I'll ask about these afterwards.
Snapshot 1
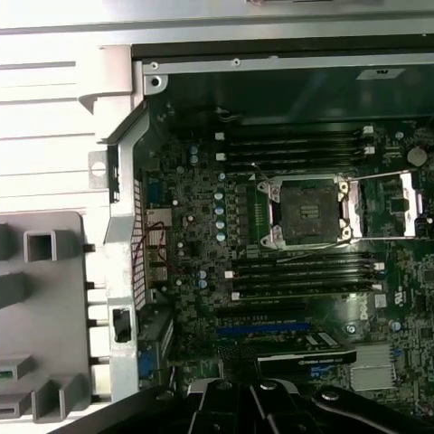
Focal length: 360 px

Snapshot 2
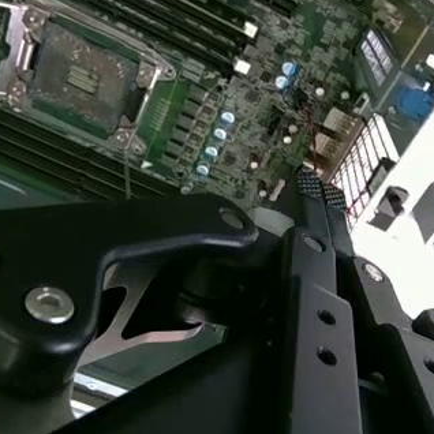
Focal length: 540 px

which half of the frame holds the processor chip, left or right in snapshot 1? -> right
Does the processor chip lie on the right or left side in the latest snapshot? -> left
